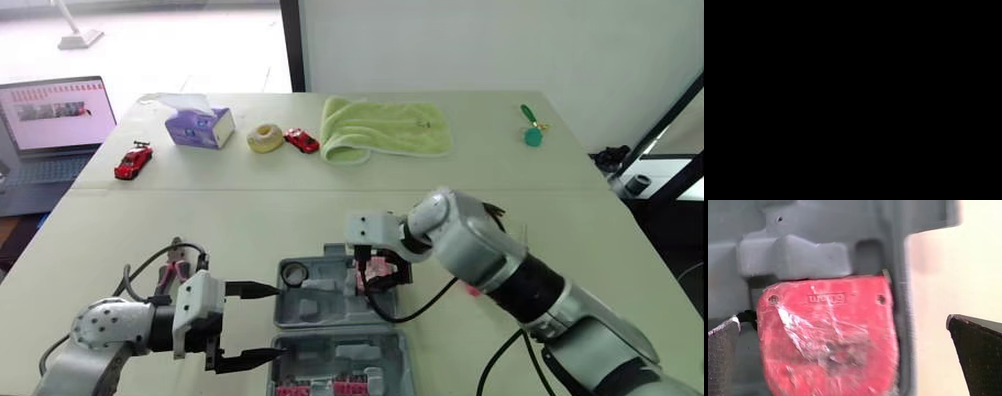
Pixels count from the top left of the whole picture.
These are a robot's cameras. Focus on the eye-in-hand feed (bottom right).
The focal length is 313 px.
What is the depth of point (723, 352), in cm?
8.6
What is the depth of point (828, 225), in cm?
14.0
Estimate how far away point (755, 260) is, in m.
0.133
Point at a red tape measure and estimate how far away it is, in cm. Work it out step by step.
Position in the image: (830, 345)
Endpoints: (761, 356), (897, 342)
Span in the image = sqrt((897 - 761)**2 + (356 - 342)**2) = 137 px
True span ~ 5.6 cm
Depth = focal length * true span / span in the image = 313 * 5.6 / 137 = 12.8 cm
